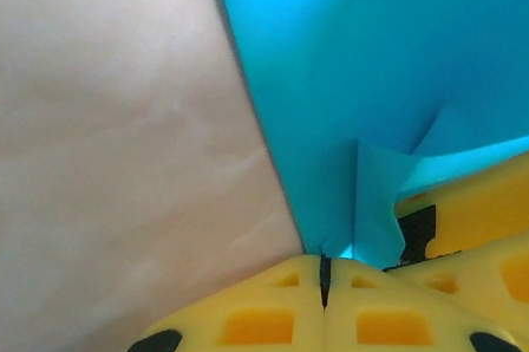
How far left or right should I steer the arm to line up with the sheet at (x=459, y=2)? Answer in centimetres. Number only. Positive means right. 3
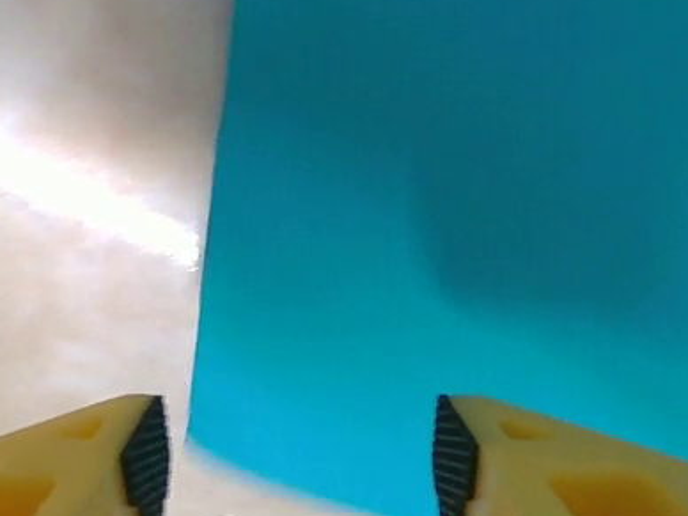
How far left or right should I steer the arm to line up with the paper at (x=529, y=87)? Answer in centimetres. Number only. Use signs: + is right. 4
